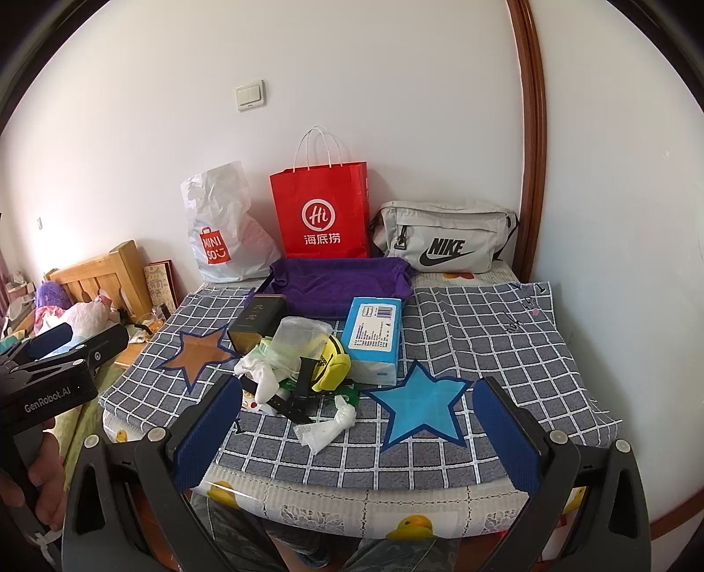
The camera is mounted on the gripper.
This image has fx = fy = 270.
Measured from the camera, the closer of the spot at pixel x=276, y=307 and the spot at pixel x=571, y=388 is the spot at pixel x=571, y=388.
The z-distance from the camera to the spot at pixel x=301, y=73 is 54.0 cm.
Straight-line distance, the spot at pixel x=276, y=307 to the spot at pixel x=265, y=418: 21.3 cm.
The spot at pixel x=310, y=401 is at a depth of 38.1 cm.
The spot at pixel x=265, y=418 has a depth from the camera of 36.1 cm.
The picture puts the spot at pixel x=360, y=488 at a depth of 26.8 cm.
